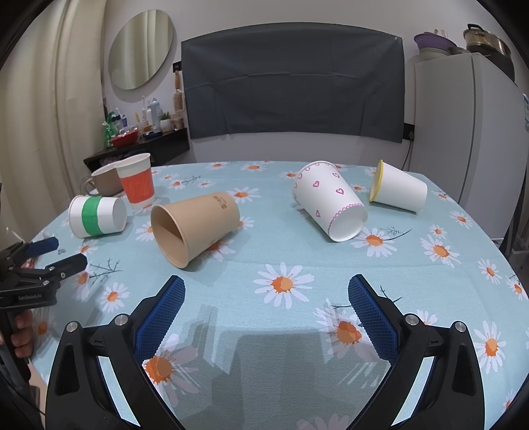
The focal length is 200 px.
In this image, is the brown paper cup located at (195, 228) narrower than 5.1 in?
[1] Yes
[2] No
[1]
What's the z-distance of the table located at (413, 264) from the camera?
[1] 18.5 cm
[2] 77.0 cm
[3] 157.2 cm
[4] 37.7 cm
[1]
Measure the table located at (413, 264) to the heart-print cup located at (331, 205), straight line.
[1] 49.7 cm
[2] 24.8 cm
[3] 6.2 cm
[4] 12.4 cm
[4]
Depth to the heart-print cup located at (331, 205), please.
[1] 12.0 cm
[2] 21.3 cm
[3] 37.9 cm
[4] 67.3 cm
[2]
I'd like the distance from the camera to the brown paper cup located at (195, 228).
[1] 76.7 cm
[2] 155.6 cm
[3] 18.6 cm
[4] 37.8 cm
[3]
